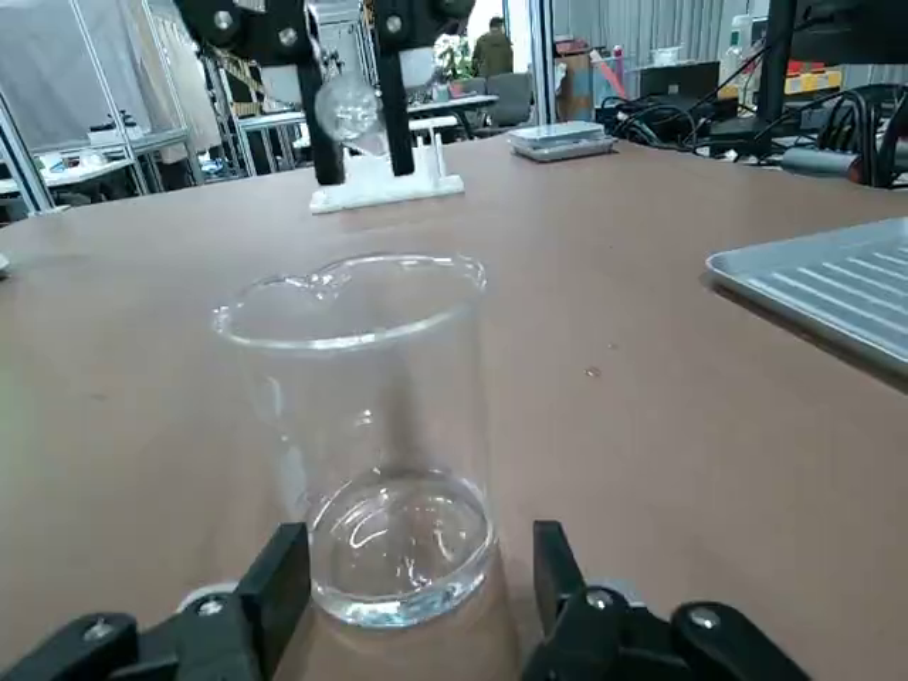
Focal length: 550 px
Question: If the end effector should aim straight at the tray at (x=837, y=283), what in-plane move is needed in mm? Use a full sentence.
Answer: Before approaching the tray at (x=837, y=283), the arm must first move 248 mm to the right and 70 mm up.

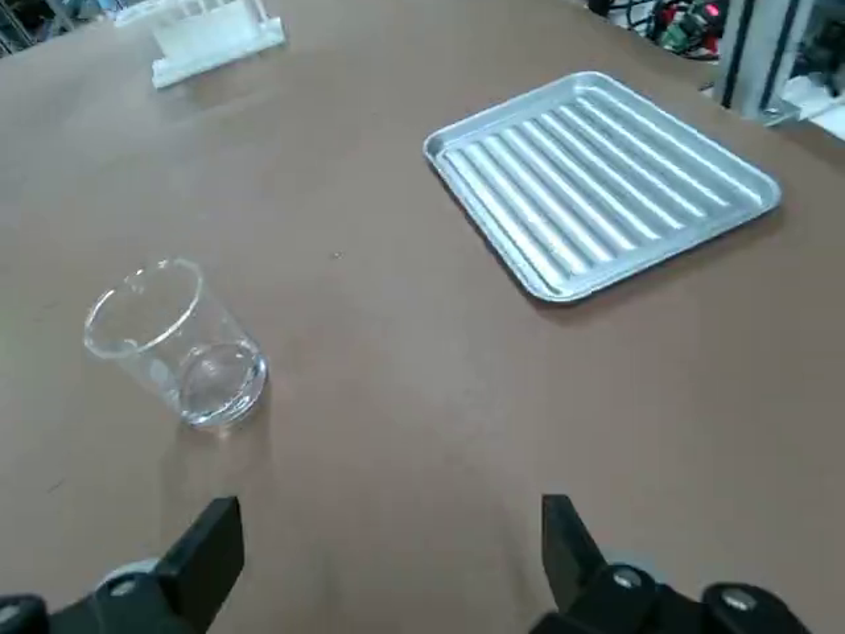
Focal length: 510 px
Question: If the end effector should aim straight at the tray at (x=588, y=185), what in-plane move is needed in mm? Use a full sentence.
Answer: Before approaching the tray at (x=588, y=185), the arm must first move 142 mm to the right and 133 mm up.

